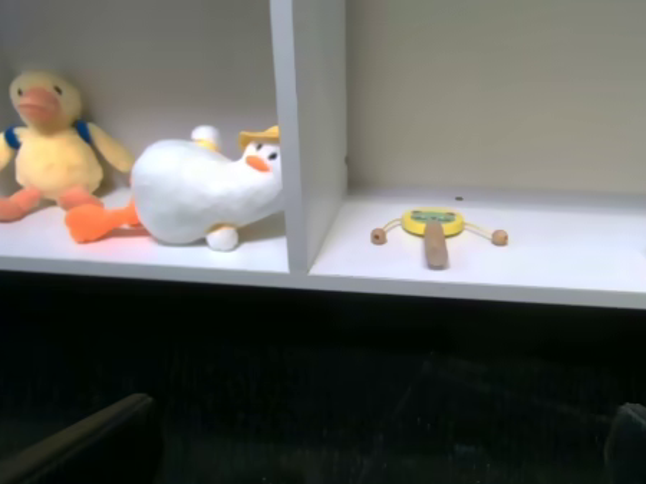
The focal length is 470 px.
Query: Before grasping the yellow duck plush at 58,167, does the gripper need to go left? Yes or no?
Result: yes
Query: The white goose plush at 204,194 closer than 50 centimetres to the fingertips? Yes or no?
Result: yes
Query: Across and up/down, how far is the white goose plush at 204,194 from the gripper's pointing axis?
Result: left by 12.9 centimetres, down by 3.8 centimetres
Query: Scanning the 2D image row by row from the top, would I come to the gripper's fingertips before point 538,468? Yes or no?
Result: yes
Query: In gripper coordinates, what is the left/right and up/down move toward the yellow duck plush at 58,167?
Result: left by 28.5 centimetres, down by 4.3 centimetres
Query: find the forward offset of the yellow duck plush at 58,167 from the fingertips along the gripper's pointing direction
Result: 31.1 centimetres
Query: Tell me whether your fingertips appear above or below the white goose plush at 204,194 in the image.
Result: below
